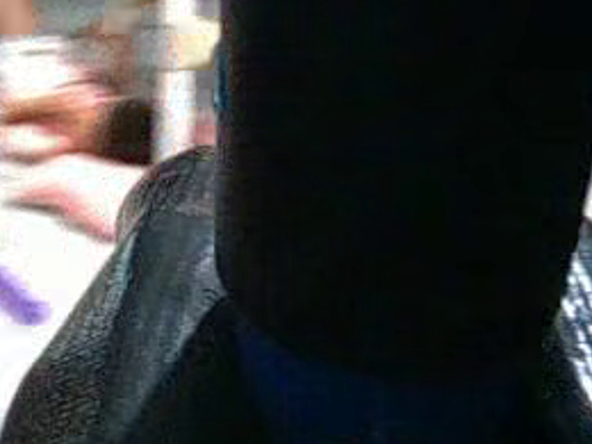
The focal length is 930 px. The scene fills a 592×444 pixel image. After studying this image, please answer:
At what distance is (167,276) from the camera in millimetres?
66

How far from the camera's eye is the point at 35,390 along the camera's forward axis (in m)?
0.062

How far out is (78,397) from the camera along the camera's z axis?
6.0 centimetres

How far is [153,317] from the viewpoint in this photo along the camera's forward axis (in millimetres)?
63

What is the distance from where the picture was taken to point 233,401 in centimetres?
6.3

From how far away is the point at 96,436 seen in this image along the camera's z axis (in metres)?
0.058

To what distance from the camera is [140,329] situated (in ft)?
0.206

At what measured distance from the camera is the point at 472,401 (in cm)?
6.3

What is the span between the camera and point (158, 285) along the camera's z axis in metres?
0.066
